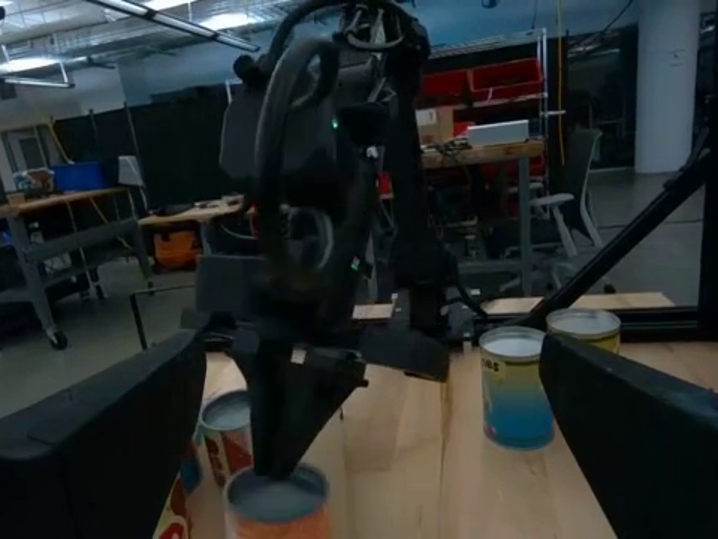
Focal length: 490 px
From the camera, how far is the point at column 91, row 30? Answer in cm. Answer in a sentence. From where the picture was taken, the point at column 91, row 30 is about 471 cm away.
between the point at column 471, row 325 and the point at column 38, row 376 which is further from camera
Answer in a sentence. Between the point at column 38, row 376 and the point at column 471, row 325, the one that lies farther from the camera is the point at column 38, row 376.
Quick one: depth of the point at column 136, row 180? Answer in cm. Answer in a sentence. In camera coordinates, the point at column 136, row 180 has a depth of 350 cm.
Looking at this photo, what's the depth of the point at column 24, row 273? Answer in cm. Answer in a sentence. The image puts the point at column 24, row 273 at a depth of 319 cm.
